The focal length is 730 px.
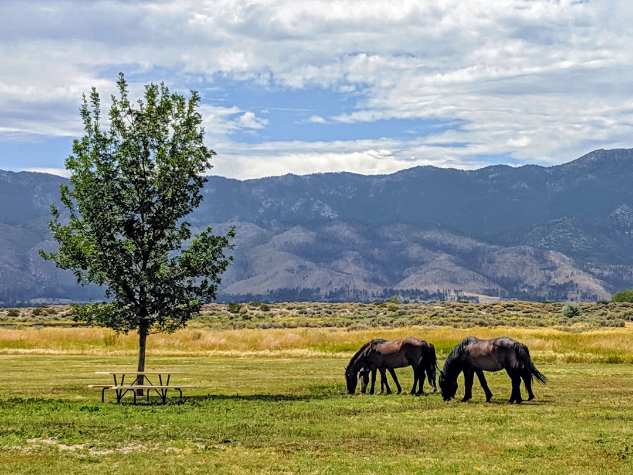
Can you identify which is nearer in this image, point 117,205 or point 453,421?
point 453,421

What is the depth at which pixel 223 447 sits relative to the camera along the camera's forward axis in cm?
1697

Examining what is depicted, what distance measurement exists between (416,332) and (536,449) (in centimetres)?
4080

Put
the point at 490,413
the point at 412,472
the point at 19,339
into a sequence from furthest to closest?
1. the point at 19,339
2. the point at 490,413
3. the point at 412,472

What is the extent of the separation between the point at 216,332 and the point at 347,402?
33.7 meters

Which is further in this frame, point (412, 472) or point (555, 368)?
point (555, 368)

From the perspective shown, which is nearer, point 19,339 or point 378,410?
point 378,410

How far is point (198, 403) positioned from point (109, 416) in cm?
391

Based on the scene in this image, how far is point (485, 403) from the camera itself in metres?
24.2

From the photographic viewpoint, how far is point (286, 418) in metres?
21.2

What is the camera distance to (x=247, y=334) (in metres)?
54.4

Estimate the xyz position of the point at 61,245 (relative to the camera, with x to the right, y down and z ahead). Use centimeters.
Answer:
(-907, 28, 2592)

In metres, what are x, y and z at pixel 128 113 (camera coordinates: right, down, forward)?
(-7.00, -4.61, 27.09)

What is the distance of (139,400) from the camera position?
2567 cm

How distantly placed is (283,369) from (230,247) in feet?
41.4

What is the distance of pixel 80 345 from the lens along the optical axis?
1965 inches

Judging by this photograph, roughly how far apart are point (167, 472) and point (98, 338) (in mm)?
40857

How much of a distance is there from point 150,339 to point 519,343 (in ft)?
108

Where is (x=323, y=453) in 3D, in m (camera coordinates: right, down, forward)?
(0.15, 4.81, 16.25)

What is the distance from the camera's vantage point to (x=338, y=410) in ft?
74.7

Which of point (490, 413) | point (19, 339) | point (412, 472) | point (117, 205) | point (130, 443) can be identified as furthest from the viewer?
point (19, 339)

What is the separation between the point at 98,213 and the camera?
25.4 m

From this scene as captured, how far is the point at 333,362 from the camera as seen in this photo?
41.8 m
